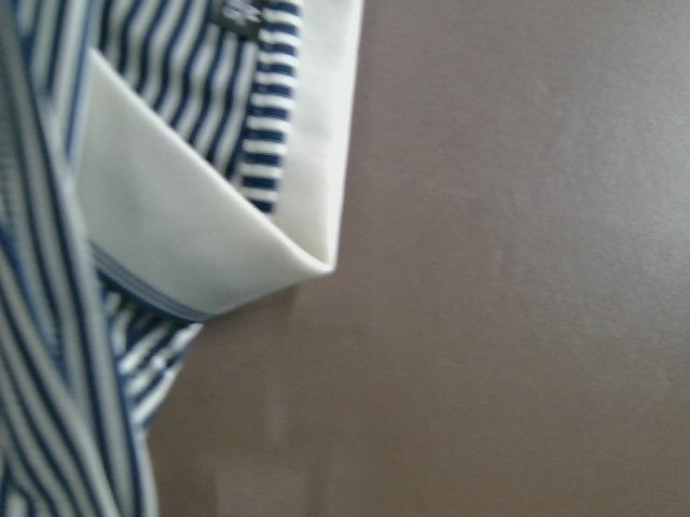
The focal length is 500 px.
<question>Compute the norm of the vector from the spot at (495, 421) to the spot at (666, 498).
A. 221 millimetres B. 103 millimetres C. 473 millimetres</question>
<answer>B.</answer>
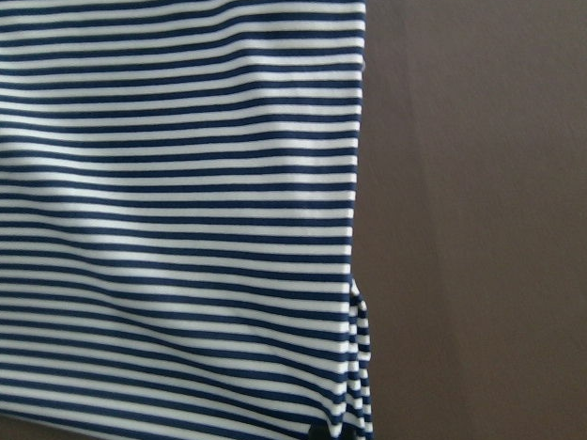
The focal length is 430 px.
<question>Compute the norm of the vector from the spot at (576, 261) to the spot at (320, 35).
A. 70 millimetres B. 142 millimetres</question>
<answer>B.</answer>
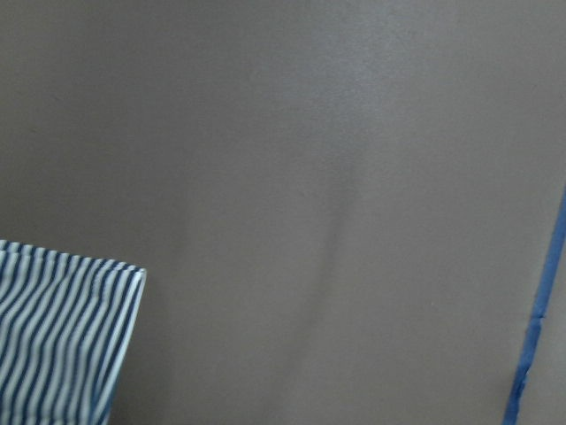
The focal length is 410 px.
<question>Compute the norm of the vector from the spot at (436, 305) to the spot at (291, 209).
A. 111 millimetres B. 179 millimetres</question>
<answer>A.</answer>
